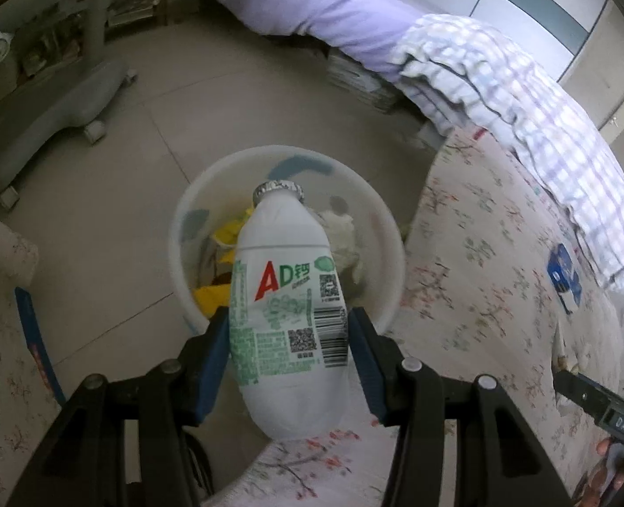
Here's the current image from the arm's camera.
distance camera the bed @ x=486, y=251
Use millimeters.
245 millimeters
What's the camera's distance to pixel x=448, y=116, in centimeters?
46.0 centimeters
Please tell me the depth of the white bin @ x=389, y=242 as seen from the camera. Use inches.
9.0 inches
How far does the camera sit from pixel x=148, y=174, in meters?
0.518 meters
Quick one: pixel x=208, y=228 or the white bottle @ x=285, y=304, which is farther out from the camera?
pixel x=208, y=228
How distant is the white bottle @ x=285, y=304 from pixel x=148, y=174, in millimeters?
578 millimeters
